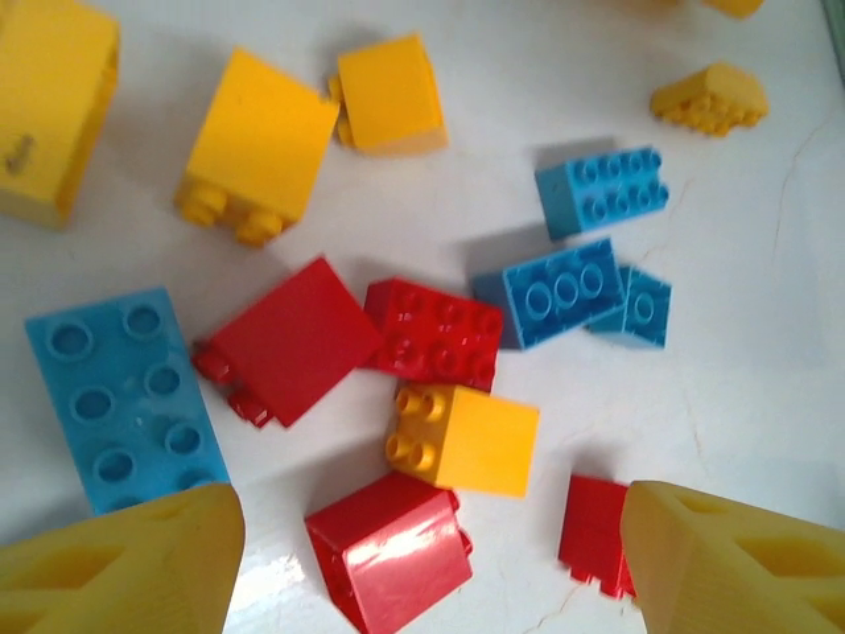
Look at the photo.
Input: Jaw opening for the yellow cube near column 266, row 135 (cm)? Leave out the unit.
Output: 3.1
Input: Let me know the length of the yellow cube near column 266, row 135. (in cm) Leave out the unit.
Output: 4.5
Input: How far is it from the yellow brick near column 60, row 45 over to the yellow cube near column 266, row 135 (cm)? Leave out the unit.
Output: 4.7
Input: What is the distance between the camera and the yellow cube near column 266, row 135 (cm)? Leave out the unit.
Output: 13.9
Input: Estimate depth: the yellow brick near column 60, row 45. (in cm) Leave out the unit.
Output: 11.5
